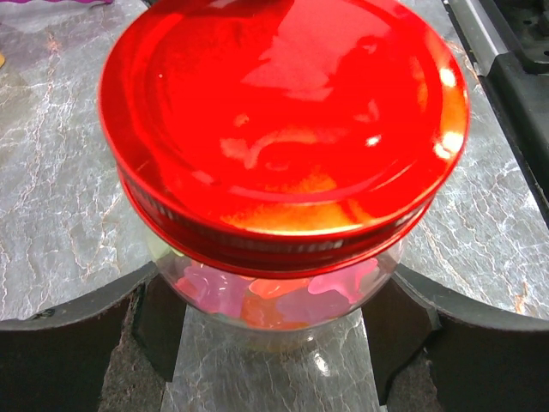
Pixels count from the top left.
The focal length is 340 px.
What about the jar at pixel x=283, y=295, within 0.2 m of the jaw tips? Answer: yes
